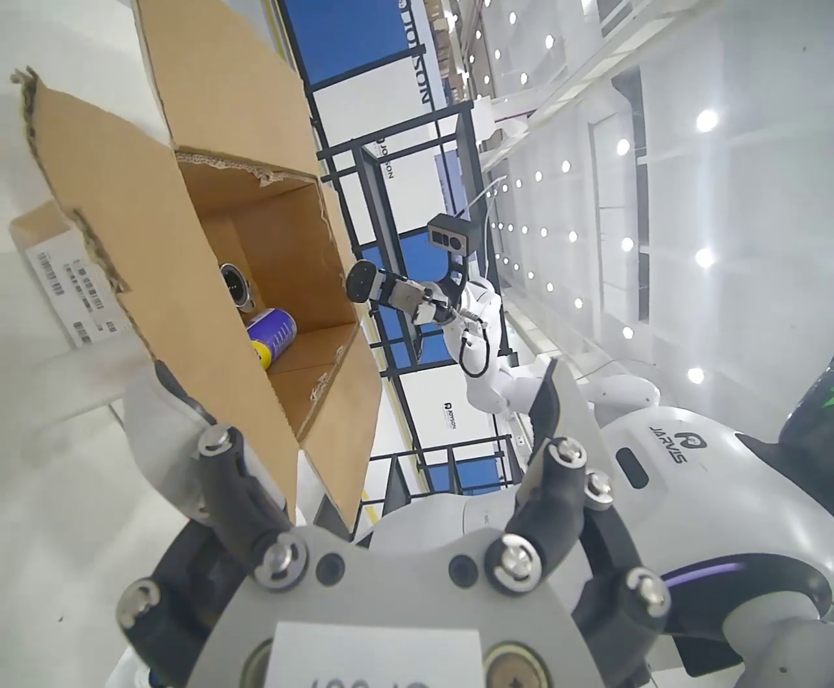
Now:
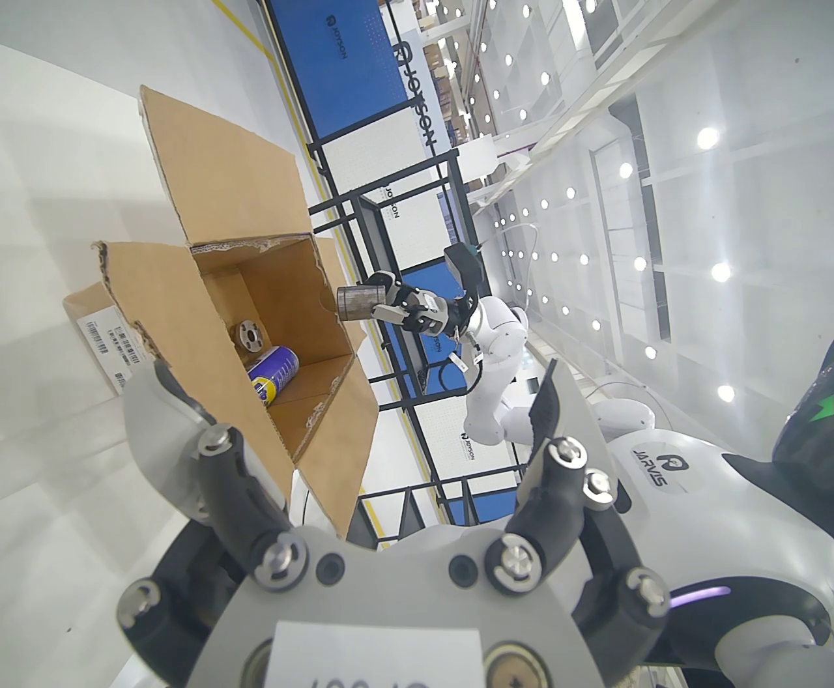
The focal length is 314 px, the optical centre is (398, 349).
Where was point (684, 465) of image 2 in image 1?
[702, 443]
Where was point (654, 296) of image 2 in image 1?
[637, 277]
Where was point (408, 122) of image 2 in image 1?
[406, 74]
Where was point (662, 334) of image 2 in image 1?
[640, 315]
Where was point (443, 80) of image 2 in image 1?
[442, 33]
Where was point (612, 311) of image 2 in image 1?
[595, 290]
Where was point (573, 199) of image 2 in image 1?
[567, 172]
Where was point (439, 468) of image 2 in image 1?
[421, 435]
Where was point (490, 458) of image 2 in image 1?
[471, 428]
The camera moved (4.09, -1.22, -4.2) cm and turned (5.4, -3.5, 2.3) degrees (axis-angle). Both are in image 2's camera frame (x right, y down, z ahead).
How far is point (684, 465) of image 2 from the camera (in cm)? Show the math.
Same point in image 1: (702, 443)
Lens distortion: too large to triangulate
Estimated depth ≈ 37.1 cm
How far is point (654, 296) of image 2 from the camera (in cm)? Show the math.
Same point in image 1: (637, 277)
Lens distortion: too large to triangulate
Estimated depth ≈ 437.1 cm
